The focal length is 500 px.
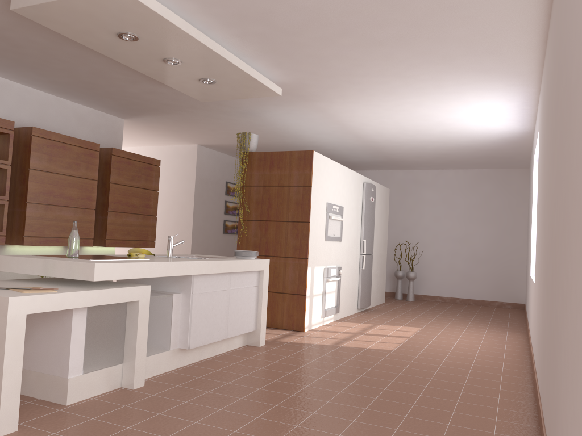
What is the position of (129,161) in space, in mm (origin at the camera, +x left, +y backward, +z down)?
(2032, -6335, -711)

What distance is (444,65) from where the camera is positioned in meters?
4.16

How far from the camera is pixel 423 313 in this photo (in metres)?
7.65

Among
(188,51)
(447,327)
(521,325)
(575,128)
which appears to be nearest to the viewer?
(575,128)

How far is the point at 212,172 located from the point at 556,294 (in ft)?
23.5

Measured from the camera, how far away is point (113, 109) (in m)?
6.23

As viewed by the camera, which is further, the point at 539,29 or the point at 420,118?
the point at 420,118

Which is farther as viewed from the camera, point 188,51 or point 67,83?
point 67,83

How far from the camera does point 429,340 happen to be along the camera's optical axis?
535 cm

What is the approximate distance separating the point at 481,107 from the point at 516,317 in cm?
385

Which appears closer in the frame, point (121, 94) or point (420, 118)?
point (121, 94)

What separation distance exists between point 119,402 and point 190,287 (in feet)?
3.33

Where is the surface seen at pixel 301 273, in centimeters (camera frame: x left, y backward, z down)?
(-12, -553, 61)

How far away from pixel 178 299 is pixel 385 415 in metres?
1.67

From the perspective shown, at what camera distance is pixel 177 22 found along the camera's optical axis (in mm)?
3334

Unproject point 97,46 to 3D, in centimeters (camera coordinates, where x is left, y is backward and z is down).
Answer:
(145, -377, -128)

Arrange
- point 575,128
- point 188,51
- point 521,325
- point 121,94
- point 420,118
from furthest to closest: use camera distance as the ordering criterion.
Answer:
point 521,325, point 420,118, point 121,94, point 188,51, point 575,128

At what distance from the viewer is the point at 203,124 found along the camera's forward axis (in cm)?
681

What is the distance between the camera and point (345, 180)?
666cm

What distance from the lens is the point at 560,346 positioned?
6.11 feet

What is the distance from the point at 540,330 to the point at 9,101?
533 cm

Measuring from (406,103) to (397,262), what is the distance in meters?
5.02

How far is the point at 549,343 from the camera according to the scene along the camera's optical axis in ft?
8.02
